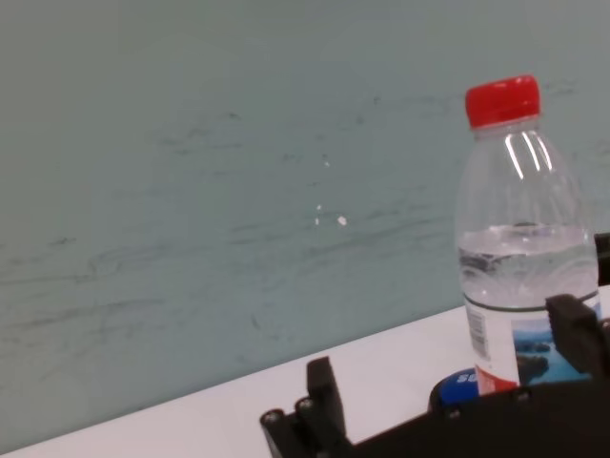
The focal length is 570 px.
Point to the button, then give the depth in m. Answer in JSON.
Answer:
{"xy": [459, 386], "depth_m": 0.374}

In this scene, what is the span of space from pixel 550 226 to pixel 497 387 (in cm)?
8.0

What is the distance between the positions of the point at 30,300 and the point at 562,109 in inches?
22.31

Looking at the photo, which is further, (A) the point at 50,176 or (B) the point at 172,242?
(B) the point at 172,242

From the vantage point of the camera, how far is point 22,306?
1.548ft

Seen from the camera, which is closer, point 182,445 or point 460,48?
point 182,445

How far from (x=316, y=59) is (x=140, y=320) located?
0.931 feet

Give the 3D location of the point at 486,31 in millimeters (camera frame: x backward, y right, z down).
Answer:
(-586, 177, -210)

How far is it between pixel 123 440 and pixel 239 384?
110 millimetres

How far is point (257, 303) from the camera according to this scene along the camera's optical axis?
21.38 inches

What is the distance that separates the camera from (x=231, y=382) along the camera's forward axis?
537 mm

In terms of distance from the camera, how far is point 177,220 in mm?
506

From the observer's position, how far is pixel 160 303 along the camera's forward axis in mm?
511

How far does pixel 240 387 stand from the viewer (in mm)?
520

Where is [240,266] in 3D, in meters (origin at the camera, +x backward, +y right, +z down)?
(-0.532, -0.067, 0.025)

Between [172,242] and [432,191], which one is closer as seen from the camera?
[172,242]

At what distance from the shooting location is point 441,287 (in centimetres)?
61.5

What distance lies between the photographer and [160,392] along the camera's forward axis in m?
0.52
